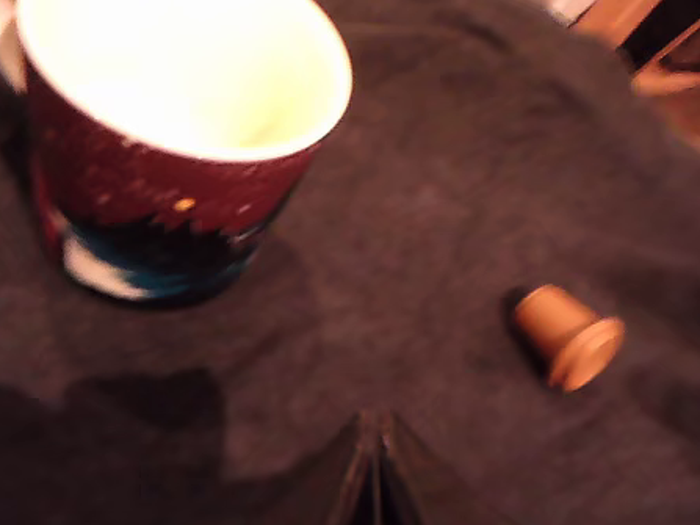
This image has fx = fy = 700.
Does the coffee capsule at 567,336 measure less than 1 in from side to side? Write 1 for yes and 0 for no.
0
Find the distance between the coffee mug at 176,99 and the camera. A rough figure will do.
Approx. 9 in.
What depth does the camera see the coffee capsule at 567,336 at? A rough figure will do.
Approx. 10 in.
